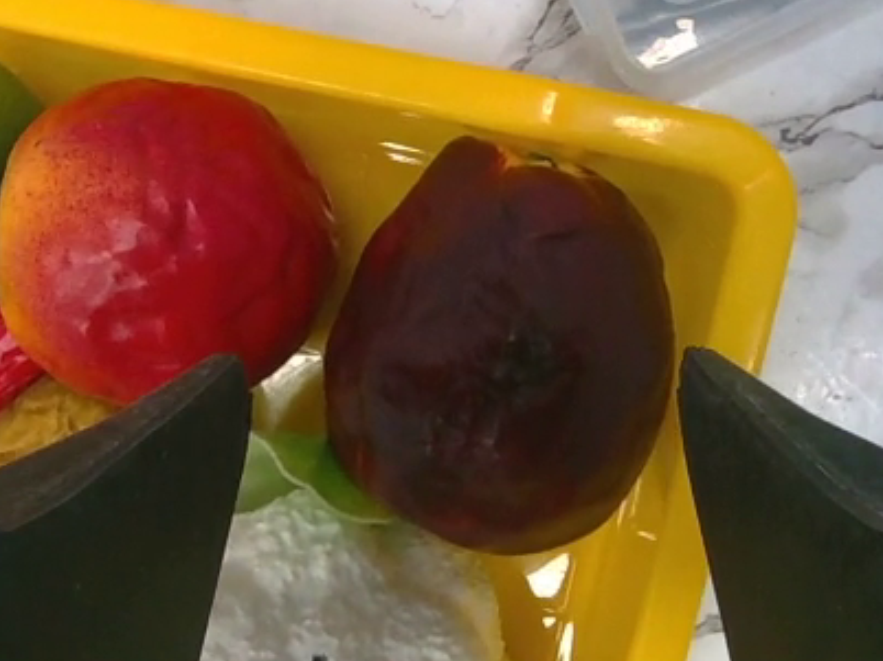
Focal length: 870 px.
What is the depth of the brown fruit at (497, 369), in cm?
17.4
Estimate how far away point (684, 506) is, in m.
0.171
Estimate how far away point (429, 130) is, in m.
0.182
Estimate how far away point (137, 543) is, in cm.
10.2
